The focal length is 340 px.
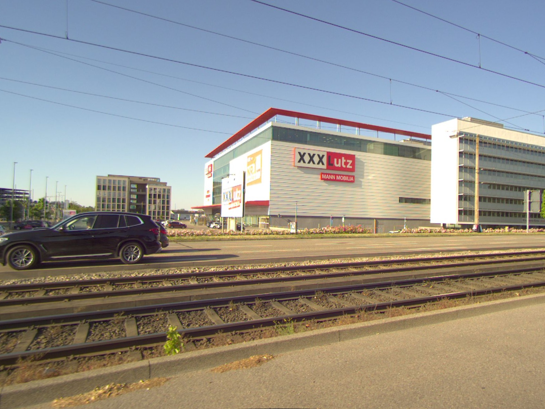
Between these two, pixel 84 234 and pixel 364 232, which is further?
pixel 364 232

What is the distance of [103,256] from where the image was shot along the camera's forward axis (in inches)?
472

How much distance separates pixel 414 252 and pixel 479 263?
11.7ft

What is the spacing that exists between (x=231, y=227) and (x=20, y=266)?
2333 cm

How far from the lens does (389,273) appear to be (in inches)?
356

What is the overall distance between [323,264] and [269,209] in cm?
6869

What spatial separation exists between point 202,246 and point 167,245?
15.1 feet

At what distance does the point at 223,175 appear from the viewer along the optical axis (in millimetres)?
38150

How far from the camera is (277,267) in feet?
33.8

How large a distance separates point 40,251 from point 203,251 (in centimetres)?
546

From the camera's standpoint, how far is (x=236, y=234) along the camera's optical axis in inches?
1039

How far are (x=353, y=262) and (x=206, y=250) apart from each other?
616 cm

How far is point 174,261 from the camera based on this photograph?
10.3m

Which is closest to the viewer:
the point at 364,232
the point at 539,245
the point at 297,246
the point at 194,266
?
the point at 194,266

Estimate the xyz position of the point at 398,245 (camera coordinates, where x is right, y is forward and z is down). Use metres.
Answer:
(6.37, 16.85, 2.02)

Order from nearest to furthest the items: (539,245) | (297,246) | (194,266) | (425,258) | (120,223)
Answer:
(194,266) → (120,223) → (425,258) → (297,246) → (539,245)

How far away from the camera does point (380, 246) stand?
1632 cm

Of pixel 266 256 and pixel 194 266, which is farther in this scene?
pixel 266 256

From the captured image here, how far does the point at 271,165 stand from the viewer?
262ft

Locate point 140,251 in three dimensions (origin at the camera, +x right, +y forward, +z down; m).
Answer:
(-4.35, 11.16, 1.48)

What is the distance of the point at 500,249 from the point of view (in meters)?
16.5

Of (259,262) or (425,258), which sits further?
(425,258)

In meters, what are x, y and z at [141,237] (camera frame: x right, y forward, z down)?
(-4.38, 11.31, 1.04)
